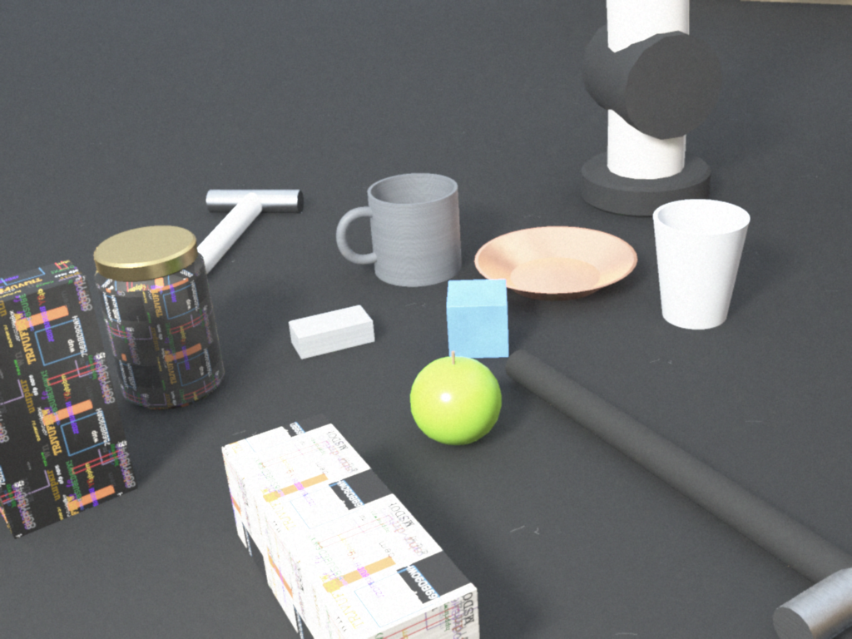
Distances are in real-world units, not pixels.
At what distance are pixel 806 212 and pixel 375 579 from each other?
2.468ft

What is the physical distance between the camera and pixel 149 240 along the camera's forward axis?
774mm

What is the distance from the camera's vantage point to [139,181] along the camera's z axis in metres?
1.299

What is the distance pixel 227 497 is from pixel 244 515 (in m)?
0.078

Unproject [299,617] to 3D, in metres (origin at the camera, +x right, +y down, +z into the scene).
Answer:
(-0.071, 0.166, 0.556)

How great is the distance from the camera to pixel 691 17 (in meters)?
1.975

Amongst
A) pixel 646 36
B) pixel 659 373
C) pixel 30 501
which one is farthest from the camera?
pixel 646 36

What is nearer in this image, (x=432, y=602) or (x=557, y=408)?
(x=432, y=602)

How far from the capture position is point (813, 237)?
1010 millimetres

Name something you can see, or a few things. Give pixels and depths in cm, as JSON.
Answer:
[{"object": "jar", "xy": [159, 316], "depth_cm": 75.3}, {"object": "block", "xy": [331, 332], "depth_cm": 85.2}]

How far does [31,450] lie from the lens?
0.647 m

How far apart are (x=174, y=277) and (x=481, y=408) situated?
252 mm

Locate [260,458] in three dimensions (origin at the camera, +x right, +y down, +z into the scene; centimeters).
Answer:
(-10.0, 8.4, 60.5)

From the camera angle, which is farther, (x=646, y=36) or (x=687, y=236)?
(x=646, y=36)

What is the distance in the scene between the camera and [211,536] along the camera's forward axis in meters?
0.653

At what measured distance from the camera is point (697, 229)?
0.878 meters

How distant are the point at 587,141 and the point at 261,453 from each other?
850 millimetres

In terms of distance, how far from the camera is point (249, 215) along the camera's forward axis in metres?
1.118
